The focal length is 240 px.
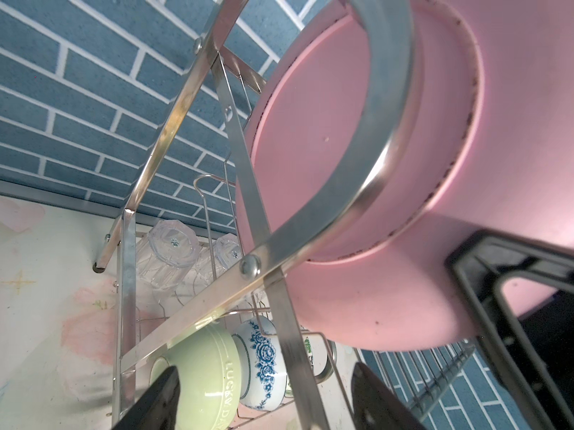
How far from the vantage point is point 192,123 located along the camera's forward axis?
353 mm

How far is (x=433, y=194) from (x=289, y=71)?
0.338ft

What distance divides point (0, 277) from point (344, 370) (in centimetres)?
69.9

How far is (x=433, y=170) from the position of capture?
2.94 inches

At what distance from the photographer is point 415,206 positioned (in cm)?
7.5

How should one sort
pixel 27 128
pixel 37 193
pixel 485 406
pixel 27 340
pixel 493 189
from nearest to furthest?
pixel 493 189, pixel 27 340, pixel 27 128, pixel 37 193, pixel 485 406

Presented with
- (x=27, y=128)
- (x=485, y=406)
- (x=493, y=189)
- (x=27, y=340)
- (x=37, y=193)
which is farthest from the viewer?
(x=485, y=406)

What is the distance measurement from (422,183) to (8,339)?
16.06 inches

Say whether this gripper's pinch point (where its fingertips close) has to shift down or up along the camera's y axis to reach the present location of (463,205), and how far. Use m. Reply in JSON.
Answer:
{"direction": "up", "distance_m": 0.060}

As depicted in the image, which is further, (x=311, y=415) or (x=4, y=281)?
(x=4, y=281)

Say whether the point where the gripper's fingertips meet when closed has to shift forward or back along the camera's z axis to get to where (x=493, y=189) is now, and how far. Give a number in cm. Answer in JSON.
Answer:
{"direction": "back", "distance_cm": 2.2}

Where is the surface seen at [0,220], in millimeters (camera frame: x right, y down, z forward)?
(-377, 6, 282)

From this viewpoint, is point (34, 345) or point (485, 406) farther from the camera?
point (485, 406)

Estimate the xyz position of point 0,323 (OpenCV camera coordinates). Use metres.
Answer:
(-0.324, 0.113, 0.234)

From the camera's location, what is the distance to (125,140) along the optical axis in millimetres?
339

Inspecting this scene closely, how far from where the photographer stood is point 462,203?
0.225 feet

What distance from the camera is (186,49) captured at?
11.14 inches

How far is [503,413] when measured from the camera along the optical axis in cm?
56.9

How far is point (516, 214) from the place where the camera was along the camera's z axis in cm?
6.3

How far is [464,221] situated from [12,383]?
405 millimetres

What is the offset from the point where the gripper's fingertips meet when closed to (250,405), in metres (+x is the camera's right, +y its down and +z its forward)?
(-0.038, 0.172, 0.203)

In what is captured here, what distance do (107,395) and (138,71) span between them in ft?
1.219

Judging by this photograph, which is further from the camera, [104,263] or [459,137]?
[104,263]

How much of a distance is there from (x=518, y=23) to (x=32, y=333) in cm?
43.7

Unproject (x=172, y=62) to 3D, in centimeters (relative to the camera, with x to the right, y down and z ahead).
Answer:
(-13.8, -16.7, 28.8)

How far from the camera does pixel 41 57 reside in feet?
0.799

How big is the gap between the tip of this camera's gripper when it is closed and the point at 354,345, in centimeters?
3.8
